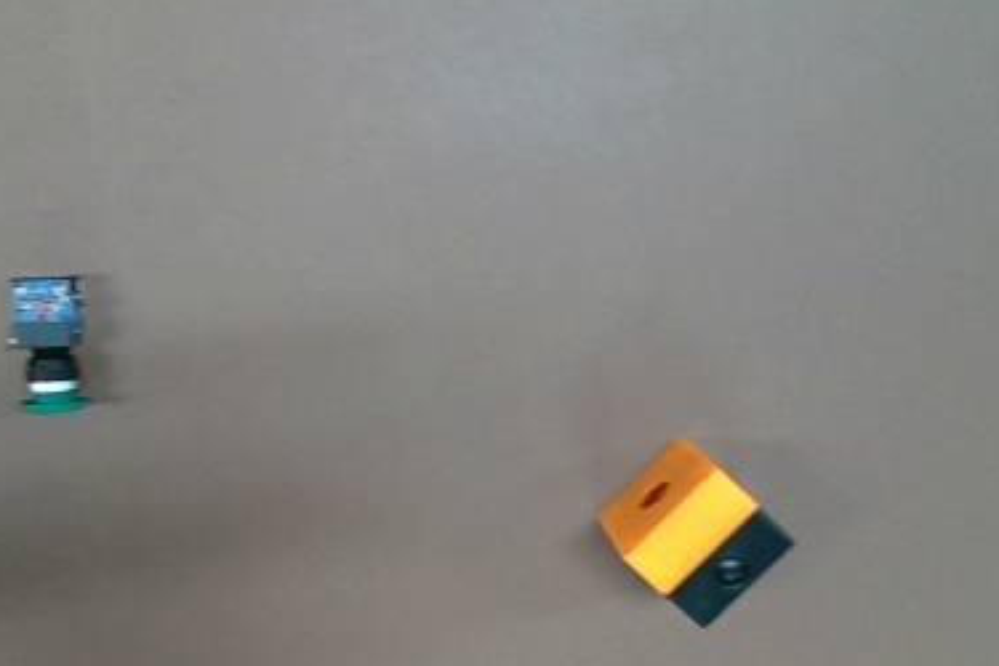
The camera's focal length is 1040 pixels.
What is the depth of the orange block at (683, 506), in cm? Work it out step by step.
True size ≈ 7.2 cm
Opposite edges: (627, 563), (721, 469)
Apparent size = √((721 - 627)² + (563 - 469)²) = 133 px
Depth = focal length · true size / apparent size = 1040 · 7.2 / 133 = 56.3 cm
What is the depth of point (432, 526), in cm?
64.6
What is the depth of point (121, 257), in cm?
60.5
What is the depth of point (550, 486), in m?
0.639
